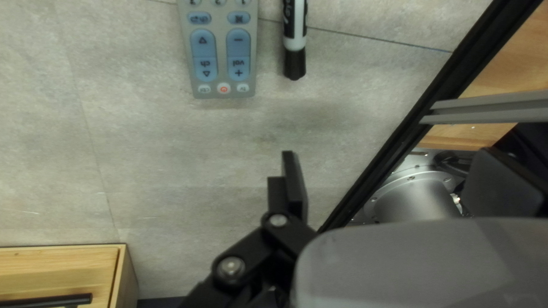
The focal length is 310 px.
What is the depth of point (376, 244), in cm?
7.7
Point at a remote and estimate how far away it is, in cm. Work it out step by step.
Location: (219, 56)
Edges: (185, 49), (256, 49)
Size in pixels = 256 - 185 = 71 px
Actual size: about 4.6 cm
Distance from the camera = focal length * actual size / size in pixels = 310 * 4.6 / 71 = 20.1 cm
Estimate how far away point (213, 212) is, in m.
0.405
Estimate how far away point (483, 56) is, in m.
0.229
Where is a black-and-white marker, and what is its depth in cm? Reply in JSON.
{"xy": [294, 43], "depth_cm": 21.1}
